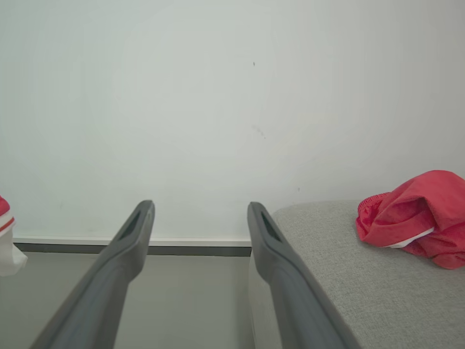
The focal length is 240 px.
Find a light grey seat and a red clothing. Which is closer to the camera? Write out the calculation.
Light grey seat: pixel (411, 304), depth: about 23.3 cm
Red clothing: pixel (433, 218), depth: about 25.8 cm
Comparison: 23.3 < 25.8
Answer: light grey seat
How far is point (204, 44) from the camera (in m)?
0.559
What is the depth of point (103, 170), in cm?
71.8
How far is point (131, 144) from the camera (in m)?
0.677
